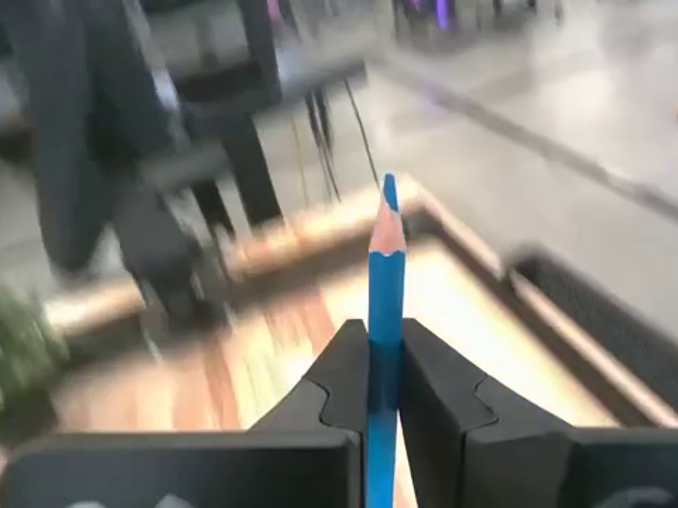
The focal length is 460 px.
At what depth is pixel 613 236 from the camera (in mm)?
1875

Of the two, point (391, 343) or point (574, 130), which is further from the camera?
point (574, 130)

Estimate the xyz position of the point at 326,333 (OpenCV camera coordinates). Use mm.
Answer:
(-15, 100, 572)

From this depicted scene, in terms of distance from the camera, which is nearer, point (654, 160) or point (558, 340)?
point (558, 340)

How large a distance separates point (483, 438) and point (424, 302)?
20.94 inches

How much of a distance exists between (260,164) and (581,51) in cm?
361.8

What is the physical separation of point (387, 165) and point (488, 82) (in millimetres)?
1359

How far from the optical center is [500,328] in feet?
1.719

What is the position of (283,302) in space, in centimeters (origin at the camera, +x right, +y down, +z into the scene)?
(-7.7, 6.7, 63.5)

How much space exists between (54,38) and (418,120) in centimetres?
324.3

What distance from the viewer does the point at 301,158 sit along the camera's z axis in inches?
108.39

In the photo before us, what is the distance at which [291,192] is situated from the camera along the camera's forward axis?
244.2 cm

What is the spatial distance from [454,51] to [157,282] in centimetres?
433.9

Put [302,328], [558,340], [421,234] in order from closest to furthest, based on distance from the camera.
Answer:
[558,340], [302,328], [421,234]

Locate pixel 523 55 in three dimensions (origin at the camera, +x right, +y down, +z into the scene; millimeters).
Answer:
(1528, -1646, 3795)

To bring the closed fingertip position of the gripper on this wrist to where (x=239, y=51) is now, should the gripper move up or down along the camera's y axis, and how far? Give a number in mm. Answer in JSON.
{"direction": "up", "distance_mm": 90}

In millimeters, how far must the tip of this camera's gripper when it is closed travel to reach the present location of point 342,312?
491

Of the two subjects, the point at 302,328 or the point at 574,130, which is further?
the point at 574,130

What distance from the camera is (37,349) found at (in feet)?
1.493

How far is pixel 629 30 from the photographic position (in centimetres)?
378.5

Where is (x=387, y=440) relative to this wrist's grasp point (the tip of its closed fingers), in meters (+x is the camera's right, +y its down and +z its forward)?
(0.001, 0.023, -0.006)

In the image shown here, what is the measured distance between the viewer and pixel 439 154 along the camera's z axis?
2.742m

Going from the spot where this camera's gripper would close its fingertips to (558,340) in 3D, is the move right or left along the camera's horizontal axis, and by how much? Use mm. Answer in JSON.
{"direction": "right", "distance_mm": 220}

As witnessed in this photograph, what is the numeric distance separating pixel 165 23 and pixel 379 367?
0.129 metres

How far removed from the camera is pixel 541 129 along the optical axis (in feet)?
8.997

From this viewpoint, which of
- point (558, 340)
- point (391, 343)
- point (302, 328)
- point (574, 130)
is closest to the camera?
point (391, 343)

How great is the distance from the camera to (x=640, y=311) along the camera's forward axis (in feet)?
5.100
